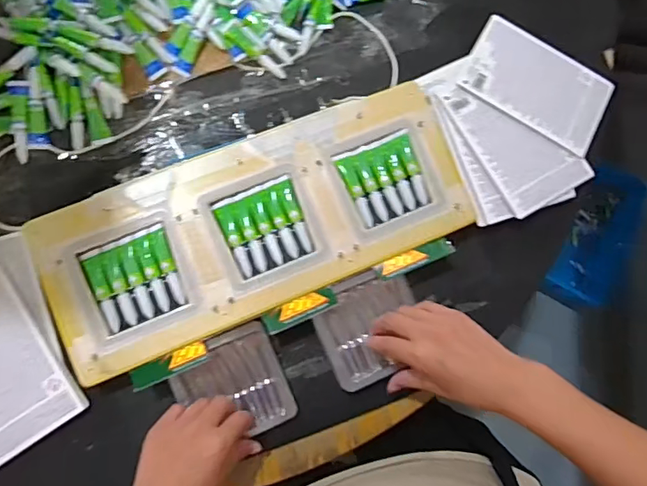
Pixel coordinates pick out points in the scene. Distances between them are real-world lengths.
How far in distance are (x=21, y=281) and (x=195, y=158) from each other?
0.683 ft

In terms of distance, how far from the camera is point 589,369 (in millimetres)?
1356

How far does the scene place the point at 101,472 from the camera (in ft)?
1.66

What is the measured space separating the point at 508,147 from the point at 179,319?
39.9 centimetres

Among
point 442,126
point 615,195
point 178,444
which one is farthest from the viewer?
point 615,195

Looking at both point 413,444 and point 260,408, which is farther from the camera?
point 413,444

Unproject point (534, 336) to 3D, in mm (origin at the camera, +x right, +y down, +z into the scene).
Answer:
(592, 263, 1435)

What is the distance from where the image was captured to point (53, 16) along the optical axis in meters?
0.54

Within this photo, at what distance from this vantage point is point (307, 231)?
52.3 centimetres

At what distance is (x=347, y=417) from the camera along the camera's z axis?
20.98 inches

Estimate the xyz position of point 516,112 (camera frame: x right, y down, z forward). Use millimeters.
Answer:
(220, -148, 582)

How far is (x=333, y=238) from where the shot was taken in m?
0.52

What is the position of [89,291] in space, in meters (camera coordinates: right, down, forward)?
(-0.224, 0.047, 0.488)

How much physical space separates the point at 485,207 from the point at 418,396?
8.67 inches

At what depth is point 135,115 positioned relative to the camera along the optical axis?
544mm

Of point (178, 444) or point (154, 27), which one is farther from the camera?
point (154, 27)

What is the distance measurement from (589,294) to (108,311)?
4.137ft

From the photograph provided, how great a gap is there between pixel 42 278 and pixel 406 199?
1.223 ft

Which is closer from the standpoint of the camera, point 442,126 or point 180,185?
point 180,185

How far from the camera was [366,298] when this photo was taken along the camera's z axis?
52.9 centimetres

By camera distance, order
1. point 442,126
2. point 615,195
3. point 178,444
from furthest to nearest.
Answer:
1. point 615,195
2. point 442,126
3. point 178,444

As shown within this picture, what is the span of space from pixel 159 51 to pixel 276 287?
0.28 meters

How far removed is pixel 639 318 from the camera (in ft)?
4.35
